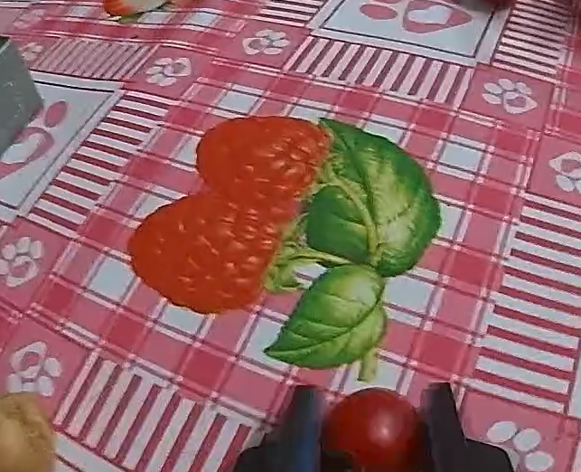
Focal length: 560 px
Identify whichever of pixel 297,455 and pixel 126,280 lies farther from the camera. Answer in JSON. -> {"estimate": "pixel 126,280"}
What distance separates pixel 96,0 from the camera in cm? Round it. Answer in JSON. -> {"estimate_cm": 26}
Work out how far pixel 145,242 is from the camera's viewpoint. I need it in cm. Round it. Answer in JSON. -> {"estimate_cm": 16}
I'd like the distance from the camera to pixel 447,95. I need it in cm. Round it. Answer in JSON. -> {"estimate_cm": 18}
I'm trying to tell which is farther from the camera, pixel 108,77 or pixel 137,410. Answer in JSON. -> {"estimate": "pixel 108,77"}
